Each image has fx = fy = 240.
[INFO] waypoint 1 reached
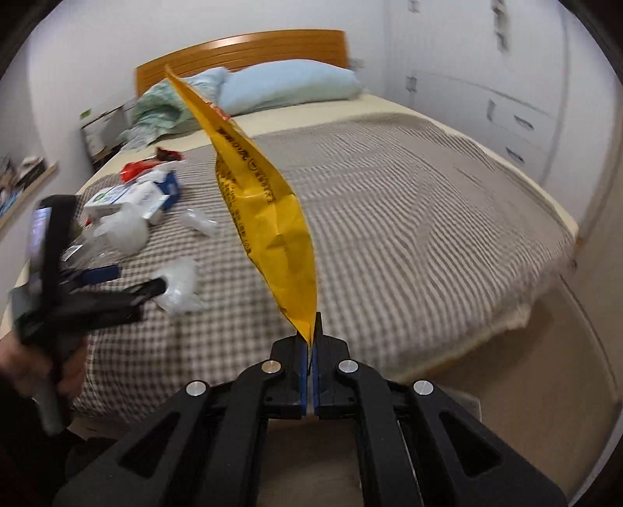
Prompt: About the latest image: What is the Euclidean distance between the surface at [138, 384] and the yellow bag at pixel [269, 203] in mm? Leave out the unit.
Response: 259

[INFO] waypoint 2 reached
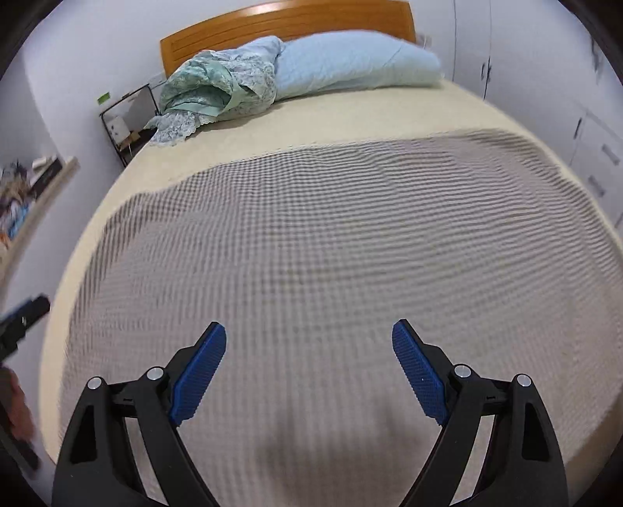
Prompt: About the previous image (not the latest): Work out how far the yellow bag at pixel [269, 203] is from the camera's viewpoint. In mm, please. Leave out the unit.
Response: 102

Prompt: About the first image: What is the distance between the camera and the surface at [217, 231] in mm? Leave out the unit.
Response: 350

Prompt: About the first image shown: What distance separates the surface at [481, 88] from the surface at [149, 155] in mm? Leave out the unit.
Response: 1758

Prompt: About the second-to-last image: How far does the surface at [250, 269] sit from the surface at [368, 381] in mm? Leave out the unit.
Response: 241

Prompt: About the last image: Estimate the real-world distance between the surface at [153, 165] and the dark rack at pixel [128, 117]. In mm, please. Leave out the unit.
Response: 1016

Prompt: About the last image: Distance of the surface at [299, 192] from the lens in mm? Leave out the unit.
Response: 430

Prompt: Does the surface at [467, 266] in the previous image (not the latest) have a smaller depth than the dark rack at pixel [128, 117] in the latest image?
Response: Yes.

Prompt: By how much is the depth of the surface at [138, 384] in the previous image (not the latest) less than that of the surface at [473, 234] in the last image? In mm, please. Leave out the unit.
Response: 131

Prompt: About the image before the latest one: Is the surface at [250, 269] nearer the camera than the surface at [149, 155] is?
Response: Yes.

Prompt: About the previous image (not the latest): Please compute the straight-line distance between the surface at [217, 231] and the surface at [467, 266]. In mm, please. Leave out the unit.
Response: 373

